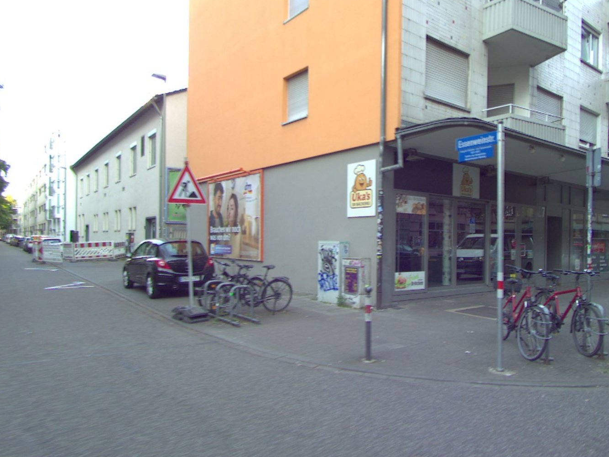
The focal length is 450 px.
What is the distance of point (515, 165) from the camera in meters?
12.8

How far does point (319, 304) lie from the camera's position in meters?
10.0

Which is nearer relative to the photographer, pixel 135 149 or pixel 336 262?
pixel 336 262

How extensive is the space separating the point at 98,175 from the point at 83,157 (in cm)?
615

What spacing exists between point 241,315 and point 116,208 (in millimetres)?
26849

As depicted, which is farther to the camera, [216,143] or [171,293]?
[216,143]

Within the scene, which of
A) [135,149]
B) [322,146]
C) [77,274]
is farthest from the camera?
[135,149]

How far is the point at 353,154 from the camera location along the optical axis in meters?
10.6

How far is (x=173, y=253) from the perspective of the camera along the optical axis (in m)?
11.3

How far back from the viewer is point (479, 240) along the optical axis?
51.9 feet

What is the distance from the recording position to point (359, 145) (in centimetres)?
1047

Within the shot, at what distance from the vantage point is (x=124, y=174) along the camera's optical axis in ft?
100

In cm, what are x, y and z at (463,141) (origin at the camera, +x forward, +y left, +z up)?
(599, -208, 110)

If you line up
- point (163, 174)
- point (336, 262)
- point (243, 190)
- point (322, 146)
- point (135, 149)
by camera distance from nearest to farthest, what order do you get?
point (336, 262), point (322, 146), point (243, 190), point (163, 174), point (135, 149)

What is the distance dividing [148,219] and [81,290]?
14345 millimetres

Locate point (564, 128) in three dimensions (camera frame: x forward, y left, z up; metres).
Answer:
(14.25, -8.08, 3.01)

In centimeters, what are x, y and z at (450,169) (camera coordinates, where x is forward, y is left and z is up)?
(1123, -359, 140)

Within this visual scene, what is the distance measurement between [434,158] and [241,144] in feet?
21.2

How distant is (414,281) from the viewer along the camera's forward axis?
34.2 ft

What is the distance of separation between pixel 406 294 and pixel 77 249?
2492cm

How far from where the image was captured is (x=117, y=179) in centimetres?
3270

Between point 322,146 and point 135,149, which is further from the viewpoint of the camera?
point 135,149

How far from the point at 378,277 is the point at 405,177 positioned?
2264 millimetres
